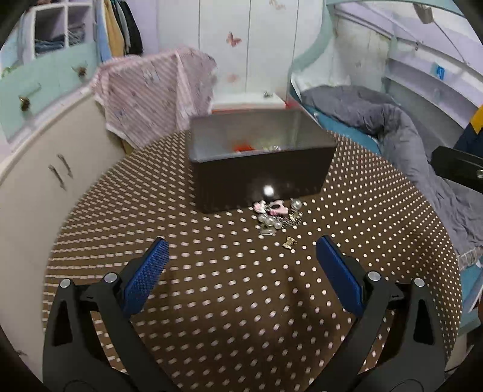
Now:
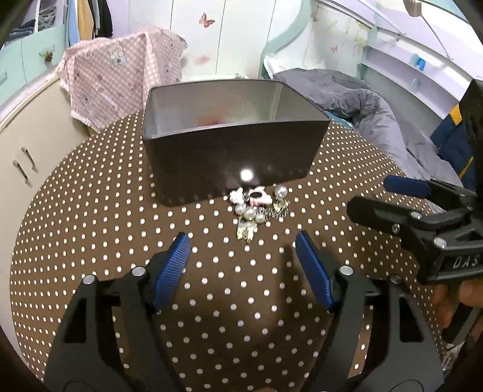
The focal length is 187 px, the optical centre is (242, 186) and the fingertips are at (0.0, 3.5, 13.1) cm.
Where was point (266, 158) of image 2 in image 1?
[285, 178]
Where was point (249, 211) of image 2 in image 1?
[269, 219]
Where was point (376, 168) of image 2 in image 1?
[388, 184]
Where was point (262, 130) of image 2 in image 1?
[283, 156]
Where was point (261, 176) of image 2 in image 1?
[281, 192]
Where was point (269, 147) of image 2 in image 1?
[286, 169]
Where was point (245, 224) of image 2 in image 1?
[266, 230]
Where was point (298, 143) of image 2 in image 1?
[312, 166]
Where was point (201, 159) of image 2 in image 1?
[233, 178]
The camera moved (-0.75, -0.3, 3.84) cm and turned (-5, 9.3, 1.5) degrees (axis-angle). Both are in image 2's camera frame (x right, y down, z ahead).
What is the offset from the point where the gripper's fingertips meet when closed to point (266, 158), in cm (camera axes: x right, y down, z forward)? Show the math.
Same point in image 1: (285, 178)
Lens distortion: too large to triangulate
Estimated depth ~ 13.8 cm
Right of the camera = (x - centre x) * depth / focal length = (266 - 242) * 13.8 / 187 = 1.8 cm
Down from the camera = (y - centre y) * depth / focal length = (158 - 186) * 13.8 / 187 = -2.1 cm
Offset = (right, down, depth) - fingertips = (1.8, -2.1, 13.8) - (0.0, 3.5, 13.1) = (1.8, -5.6, 0.7) cm
Between the fingers? no
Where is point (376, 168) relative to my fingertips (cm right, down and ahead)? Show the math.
Same point in image 1: (388, 184)
Lens distortion: too large to triangulate
Estimated depth ~ 21.8 cm
Right of the camera ~ 19.5 cm
Down from the camera ~ -2.7 cm
Offset = (right, down, depth) - fingertips = (19.5, -2.7, 21.8) - (0.0, 3.5, 13.1) = (19.5, -6.2, 8.7) cm
Between the fingers? no
